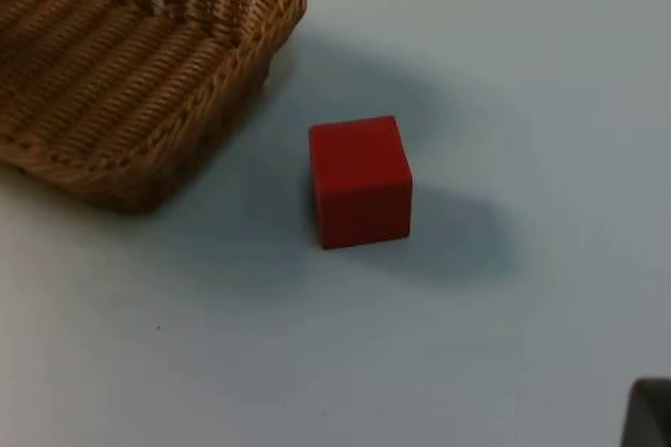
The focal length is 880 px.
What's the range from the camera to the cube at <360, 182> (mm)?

It's about 459 mm away.

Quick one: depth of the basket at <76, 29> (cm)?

It's 61.7 cm away.

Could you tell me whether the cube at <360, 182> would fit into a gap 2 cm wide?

Nope.

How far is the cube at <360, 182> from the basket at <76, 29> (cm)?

Looks like 27.4 cm.

